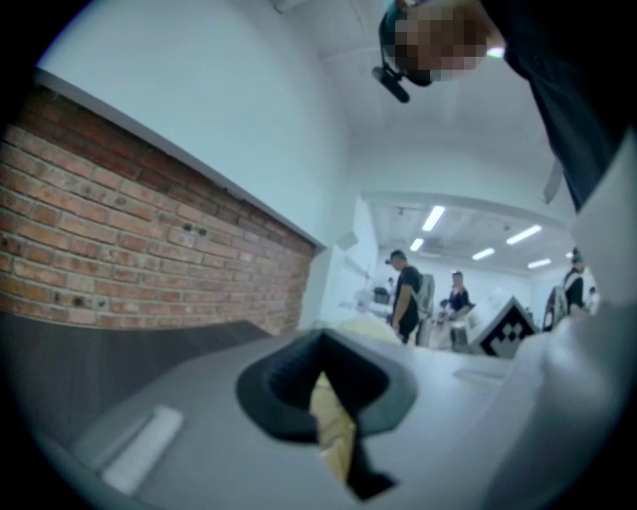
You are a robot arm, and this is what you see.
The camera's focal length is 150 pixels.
Point x=281, y=252 lies at roughly one hundred five centimetres from the camera.
Along the camera's viewing axis, point x=247, y=260 is seventy-nine centimetres out.
From the viewpoint of this photo, point x=392, y=189 is one hundred thirty-eight centimetres away.
Relative to the camera, point x=356, y=304 sits at a depth of two hundred thirty-eight centimetres.
